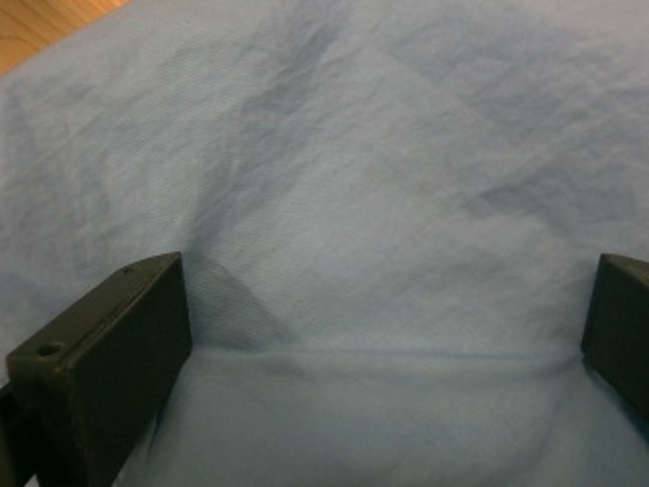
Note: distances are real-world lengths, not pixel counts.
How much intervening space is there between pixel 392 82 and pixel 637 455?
0.085 meters

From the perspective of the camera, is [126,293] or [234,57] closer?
[126,293]

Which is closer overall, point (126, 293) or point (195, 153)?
point (126, 293)

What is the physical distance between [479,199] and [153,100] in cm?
7.1

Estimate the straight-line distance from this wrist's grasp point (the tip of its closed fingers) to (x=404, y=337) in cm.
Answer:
3.0

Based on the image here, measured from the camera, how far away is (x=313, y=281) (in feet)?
0.283

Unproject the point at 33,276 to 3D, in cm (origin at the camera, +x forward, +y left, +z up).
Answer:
(9.4, 6.0, -0.7)

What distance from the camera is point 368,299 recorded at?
0.086 meters

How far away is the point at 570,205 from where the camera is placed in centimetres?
8.8

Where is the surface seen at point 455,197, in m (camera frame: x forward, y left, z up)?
(0.088, -0.027, 0.009)

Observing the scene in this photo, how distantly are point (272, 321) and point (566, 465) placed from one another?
5.9 cm

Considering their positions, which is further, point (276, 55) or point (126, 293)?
point (276, 55)

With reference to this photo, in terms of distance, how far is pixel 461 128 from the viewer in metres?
0.091

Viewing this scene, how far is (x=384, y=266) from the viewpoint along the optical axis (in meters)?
0.086

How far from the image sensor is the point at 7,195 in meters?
0.097

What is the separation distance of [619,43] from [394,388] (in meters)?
0.085

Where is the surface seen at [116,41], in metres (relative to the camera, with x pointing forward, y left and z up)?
(0.098, 0.045, 0.044)

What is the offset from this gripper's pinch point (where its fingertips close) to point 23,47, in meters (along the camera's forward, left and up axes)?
(0.028, 0.107, 0.067)

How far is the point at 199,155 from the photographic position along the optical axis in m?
0.093

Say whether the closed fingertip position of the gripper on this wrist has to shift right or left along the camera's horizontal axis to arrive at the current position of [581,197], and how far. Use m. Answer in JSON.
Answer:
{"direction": "right", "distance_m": 0.038}

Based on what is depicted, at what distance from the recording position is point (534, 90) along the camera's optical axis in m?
0.090

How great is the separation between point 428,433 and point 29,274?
3.38 inches

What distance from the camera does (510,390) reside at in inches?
3.15

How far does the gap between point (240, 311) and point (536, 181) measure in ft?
0.215

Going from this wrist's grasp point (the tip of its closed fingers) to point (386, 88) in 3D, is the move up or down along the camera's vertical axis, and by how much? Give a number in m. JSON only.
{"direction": "up", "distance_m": 0.040}
